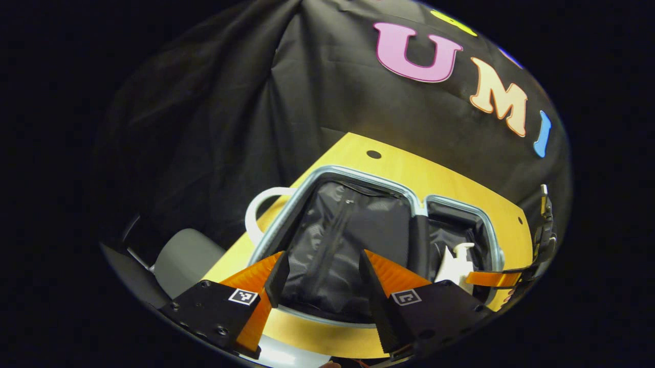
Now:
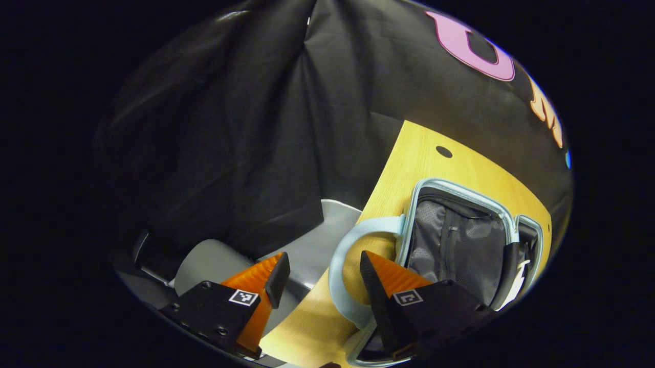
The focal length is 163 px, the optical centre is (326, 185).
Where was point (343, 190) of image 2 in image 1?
hidden
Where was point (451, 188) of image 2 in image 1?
[348, 172]
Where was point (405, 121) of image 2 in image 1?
[348, 133]
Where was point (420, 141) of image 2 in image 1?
[353, 148]
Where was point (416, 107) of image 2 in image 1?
[356, 119]
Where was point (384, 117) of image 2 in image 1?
[331, 131]
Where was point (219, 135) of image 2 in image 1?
[203, 144]
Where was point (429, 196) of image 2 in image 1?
[331, 179]
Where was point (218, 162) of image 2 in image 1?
[200, 165]
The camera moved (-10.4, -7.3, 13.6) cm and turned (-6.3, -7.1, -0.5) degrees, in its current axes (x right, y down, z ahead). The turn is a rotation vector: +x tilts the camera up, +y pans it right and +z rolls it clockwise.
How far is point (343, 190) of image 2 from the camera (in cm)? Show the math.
Same point in image 1: hidden, so can't triangulate
Depth by eye ≈ 99.0 cm
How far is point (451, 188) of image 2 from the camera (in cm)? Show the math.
Same point in image 1: (348, 172)
Lens distortion: too large to triangulate
Depth by eye ≈ 20.1 cm
